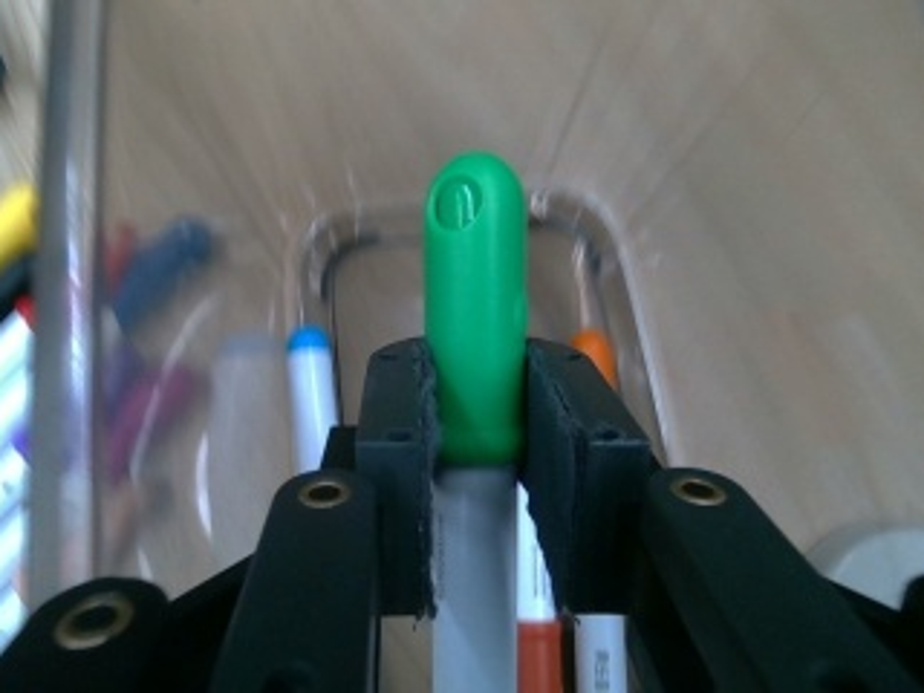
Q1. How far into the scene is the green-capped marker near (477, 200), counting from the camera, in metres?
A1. About 0.102 m.

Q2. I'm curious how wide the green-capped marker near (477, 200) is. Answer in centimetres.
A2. Around 1.7 cm, I'd say.

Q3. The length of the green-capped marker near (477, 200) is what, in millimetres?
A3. I make the green-capped marker near (477, 200) about 51 mm.

